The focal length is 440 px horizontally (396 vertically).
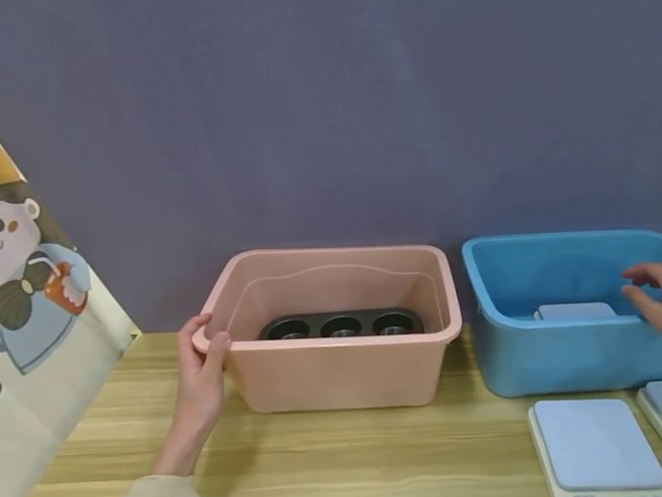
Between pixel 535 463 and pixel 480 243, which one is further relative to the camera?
pixel 480 243

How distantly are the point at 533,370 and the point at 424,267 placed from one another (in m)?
0.230

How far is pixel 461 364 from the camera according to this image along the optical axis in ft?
2.157

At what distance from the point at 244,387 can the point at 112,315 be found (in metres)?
0.300

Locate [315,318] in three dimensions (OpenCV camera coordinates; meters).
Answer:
(-0.023, 0.129, 0.733)

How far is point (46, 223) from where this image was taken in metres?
0.653

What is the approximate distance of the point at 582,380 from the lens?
1.881ft

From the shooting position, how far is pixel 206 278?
73.9 cm

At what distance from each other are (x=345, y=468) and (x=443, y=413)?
151 millimetres

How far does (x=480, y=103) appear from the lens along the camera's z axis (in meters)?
0.518

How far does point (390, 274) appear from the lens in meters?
0.683

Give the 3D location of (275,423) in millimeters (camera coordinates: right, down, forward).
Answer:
(-73, 264, 603)

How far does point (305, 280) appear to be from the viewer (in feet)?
2.291

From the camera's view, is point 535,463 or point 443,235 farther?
point 443,235

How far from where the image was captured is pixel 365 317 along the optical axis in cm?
70.9

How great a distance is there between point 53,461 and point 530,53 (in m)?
0.793

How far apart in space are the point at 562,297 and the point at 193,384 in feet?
1.888

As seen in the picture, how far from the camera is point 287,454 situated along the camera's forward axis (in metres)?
0.563

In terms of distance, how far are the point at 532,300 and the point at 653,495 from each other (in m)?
0.340

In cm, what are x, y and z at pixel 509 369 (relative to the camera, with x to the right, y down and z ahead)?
(24.3, 18.4, 56.5)
